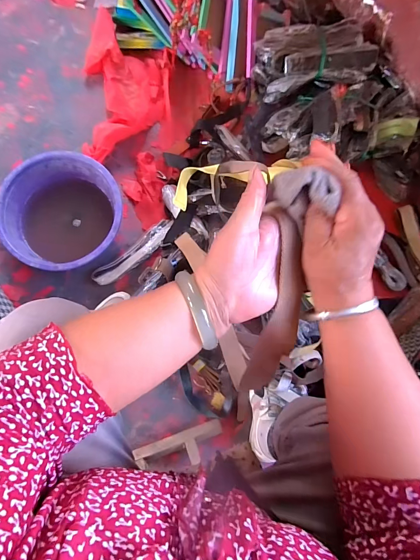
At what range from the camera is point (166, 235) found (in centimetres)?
79.5

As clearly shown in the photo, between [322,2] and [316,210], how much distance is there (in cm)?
118.3

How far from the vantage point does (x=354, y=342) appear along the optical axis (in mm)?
276

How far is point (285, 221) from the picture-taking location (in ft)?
0.918

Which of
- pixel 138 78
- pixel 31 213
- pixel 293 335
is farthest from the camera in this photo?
pixel 138 78

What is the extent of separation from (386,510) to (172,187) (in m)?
0.720

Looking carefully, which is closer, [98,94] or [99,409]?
[99,409]

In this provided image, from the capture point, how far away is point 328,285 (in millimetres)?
277

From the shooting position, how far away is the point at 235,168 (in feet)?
2.460

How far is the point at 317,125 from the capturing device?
2.673 ft

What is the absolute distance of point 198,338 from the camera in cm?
26.9

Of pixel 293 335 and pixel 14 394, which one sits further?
pixel 293 335

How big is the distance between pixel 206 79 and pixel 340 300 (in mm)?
953

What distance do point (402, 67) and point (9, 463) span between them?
1195 mm

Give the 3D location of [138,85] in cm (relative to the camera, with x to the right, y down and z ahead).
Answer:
(-22.4, -58.8, 95.3)

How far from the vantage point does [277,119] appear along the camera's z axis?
83.7 cm

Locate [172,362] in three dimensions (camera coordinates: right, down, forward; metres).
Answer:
(-0.034, 0.072, 0.261)

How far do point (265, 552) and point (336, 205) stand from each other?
0.879ft

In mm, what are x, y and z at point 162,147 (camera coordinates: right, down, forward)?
(-141, -372, 888)

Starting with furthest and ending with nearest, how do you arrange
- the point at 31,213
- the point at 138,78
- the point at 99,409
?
the point at 138,78 → the point at 31,213 → the point at 99,409

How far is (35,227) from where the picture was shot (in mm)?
738

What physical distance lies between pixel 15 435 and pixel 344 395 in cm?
27.1

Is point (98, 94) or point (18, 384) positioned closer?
point (18, 384)
